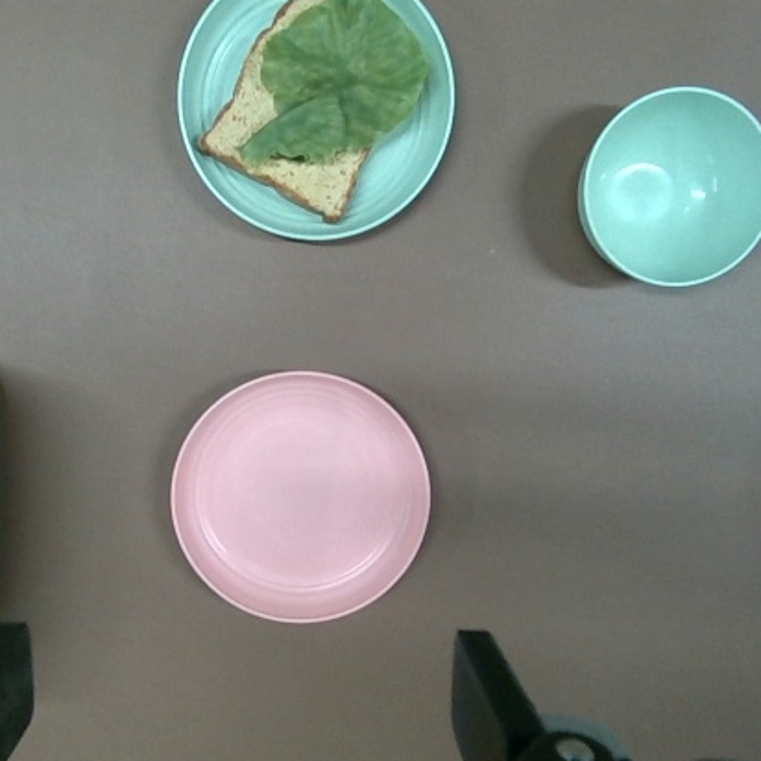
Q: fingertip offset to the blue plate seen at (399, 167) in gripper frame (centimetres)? Right 9.3cm, up 20.1cm and forward 38.7cm
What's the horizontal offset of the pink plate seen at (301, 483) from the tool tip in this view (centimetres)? Right 2.0cm
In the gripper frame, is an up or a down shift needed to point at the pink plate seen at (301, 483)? Down
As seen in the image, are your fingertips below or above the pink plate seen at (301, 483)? Below
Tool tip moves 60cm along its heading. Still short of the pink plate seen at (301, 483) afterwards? No
